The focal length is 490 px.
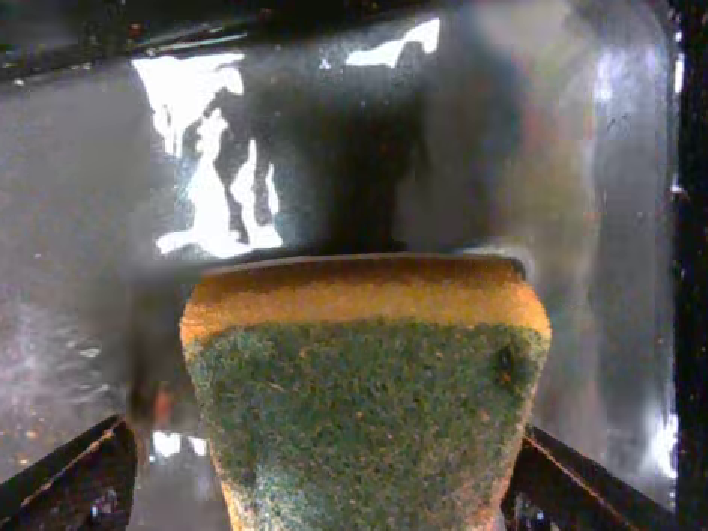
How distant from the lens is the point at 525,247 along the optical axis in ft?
0.30

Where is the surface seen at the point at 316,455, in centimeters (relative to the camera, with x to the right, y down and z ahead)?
(-0.6, 2.8, 7.2)

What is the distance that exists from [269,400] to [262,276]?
18 mm

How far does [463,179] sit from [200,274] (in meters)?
0.05

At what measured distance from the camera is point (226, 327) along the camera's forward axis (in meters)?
0.07

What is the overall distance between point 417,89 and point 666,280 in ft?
0.19

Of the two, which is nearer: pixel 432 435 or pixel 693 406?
pixel 432 435

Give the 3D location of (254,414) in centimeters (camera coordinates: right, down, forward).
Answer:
(-1.5, 2.2, 7.0)

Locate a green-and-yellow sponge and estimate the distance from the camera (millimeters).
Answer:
[364,387], 68 millimeters

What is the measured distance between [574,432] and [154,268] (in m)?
0.09

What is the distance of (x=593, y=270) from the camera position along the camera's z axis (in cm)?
9.5

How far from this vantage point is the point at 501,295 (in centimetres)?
6.8

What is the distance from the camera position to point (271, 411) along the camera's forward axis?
0.07m

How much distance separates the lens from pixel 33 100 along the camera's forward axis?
8.0 centimetres

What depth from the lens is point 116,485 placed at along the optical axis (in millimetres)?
84

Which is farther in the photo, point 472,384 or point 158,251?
point 158,251

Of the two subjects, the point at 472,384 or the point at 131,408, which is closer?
the point at 472,384

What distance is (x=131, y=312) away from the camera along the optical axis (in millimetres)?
91
